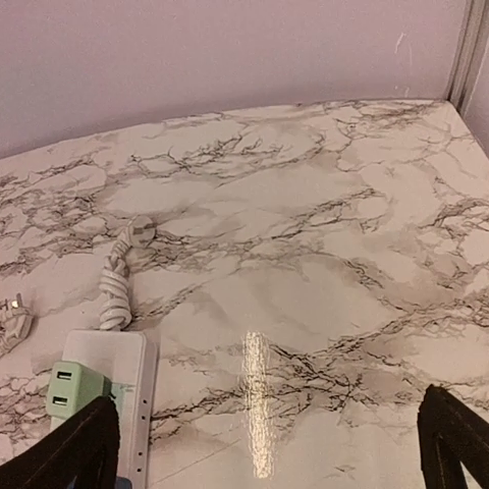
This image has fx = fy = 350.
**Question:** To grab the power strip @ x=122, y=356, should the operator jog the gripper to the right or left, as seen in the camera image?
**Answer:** left

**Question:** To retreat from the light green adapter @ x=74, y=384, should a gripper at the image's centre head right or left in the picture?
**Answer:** right

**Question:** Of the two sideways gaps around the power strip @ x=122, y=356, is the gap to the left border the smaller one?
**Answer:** yes

